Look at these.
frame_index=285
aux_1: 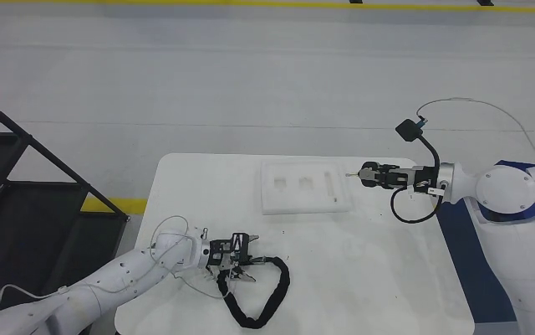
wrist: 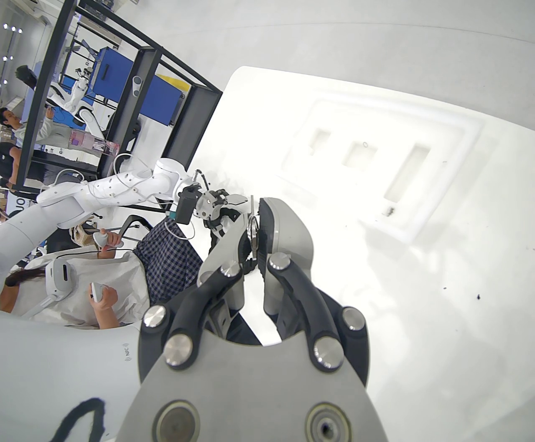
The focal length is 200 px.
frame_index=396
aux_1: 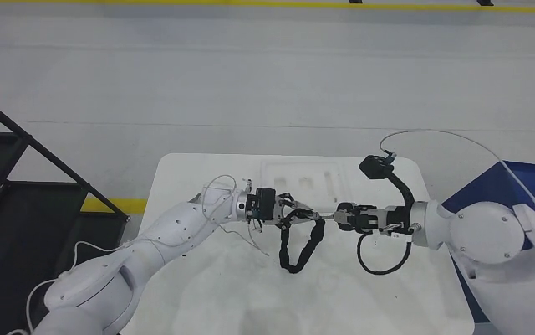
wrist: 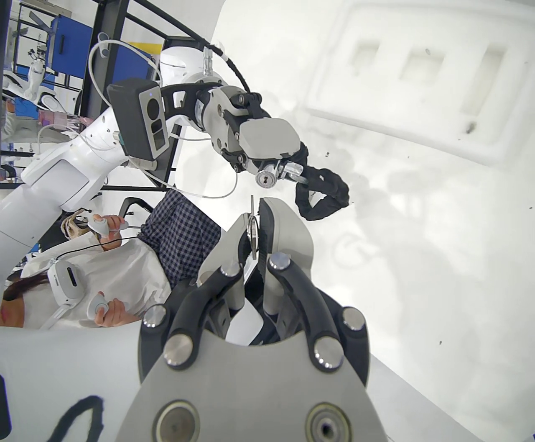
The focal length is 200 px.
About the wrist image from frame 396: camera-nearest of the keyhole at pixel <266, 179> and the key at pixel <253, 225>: The key
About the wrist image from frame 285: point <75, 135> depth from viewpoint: 89.0 centimetres
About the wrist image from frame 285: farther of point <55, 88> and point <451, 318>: Point <55, 88>
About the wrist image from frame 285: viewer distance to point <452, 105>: 28.5 centimetres
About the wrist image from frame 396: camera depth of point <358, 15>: 32.2 centimetres
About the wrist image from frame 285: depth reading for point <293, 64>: 122.9 centimetres
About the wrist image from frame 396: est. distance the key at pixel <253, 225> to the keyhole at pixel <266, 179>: 7.3 centimetres
